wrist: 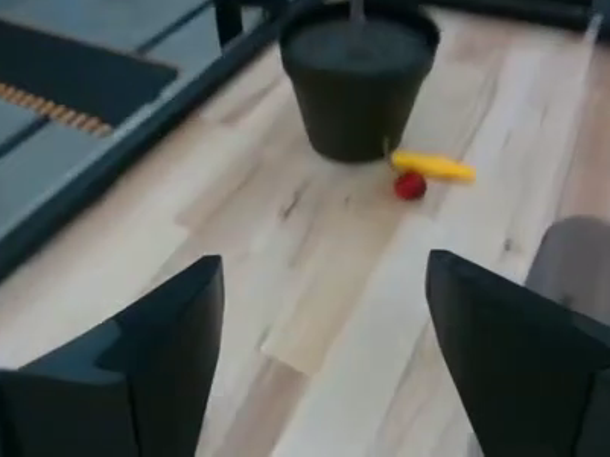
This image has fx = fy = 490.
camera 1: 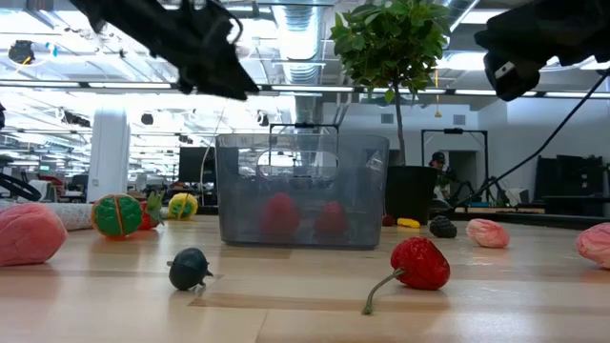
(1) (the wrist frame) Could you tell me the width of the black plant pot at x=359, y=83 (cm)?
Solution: Approx. 9.5 centimeters.
